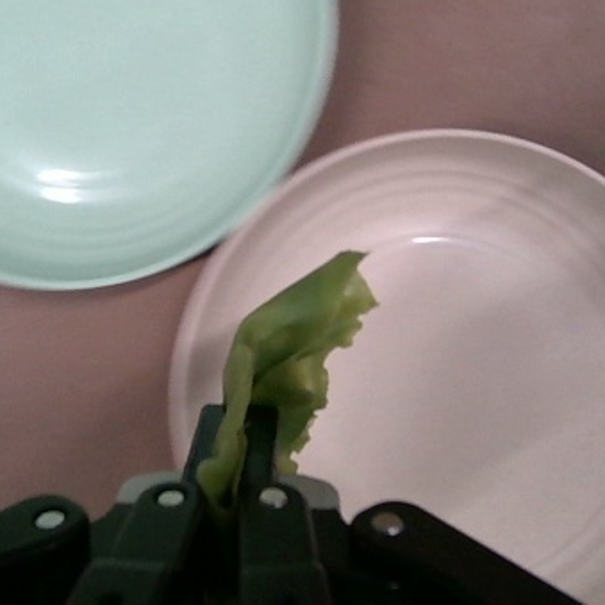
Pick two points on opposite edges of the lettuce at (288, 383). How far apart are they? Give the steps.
Real size ≈ 2.4 cm
Opposite edges: (229, 354), (325, 401)
Size in the image = √((325 − 229)² + (401 − 354)²) = 107 px
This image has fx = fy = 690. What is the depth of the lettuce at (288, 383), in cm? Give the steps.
Depth = focal length × real size / size in the image = 690 × 2.4 / 107 = 15.5 cm
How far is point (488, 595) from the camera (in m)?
0.094
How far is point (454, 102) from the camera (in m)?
0.275
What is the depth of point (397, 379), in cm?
26.6
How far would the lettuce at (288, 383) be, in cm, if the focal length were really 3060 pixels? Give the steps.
Depth = focal length × real size / size in the image = 3060 × 2.4 / 107 = 68.6 cm
